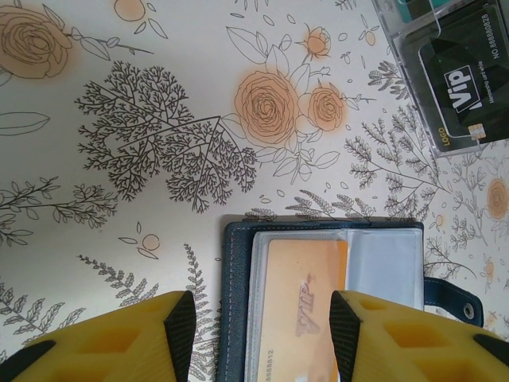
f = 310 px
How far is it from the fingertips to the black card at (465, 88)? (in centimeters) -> 20.7
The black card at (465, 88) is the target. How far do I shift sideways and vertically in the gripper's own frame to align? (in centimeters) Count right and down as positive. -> [13.8, -4.4]
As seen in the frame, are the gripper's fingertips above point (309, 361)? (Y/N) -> Y.
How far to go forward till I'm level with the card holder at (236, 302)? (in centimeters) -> 4.3
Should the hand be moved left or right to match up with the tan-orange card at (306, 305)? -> right
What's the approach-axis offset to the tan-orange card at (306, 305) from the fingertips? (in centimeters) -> 5.4
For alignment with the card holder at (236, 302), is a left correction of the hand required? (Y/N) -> Y.
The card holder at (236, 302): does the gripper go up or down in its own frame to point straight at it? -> down
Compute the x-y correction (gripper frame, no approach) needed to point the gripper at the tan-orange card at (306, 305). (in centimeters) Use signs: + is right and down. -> [2.5, 5.6]
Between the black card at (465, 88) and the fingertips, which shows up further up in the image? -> The black card at (465, 88).
